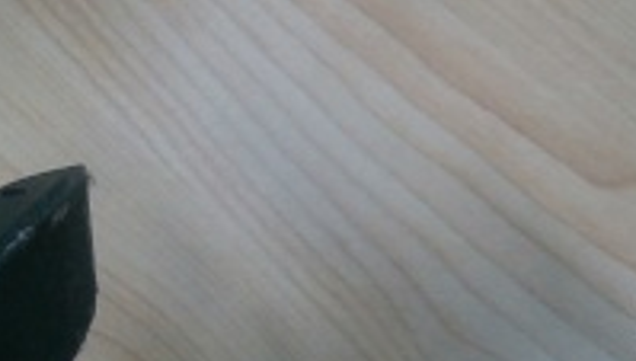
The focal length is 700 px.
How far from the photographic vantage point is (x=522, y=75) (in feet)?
0.590

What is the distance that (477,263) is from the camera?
0.154 meters

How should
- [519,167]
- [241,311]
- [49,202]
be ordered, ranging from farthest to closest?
[519,167] > [241,311] > [49,202]

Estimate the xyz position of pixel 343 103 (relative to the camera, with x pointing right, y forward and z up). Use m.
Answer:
(0.006, 0.168, 0.019)

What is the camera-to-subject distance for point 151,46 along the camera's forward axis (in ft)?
0.551

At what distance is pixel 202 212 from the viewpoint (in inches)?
5.93

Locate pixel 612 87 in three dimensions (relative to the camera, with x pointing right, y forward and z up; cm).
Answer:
(7.6, 18.2, 2.4)

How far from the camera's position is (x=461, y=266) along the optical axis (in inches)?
6.04

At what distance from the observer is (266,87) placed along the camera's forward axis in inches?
6.58

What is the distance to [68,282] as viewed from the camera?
0.283ft

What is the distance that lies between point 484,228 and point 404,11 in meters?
0.063

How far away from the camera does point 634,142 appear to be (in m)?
0.175

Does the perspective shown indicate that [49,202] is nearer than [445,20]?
Yes

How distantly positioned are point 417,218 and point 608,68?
0.072 meters

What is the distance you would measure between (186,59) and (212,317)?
6.4cm

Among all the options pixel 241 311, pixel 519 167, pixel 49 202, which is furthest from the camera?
pixel 519 167

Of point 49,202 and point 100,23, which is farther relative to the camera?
point 100,23

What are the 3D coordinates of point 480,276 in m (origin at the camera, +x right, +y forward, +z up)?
(0.036, 0.153, -0.021)

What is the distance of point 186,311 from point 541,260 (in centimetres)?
7.9

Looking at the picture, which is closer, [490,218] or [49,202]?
[49,202]

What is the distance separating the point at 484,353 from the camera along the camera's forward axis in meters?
0.145
